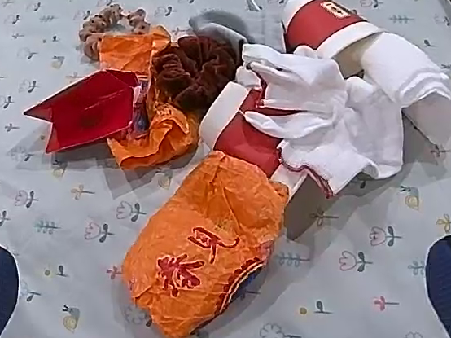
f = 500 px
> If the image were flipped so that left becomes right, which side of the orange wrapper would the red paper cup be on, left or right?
left
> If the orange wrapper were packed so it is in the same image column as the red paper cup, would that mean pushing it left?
no
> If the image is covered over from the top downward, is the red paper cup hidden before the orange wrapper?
yes
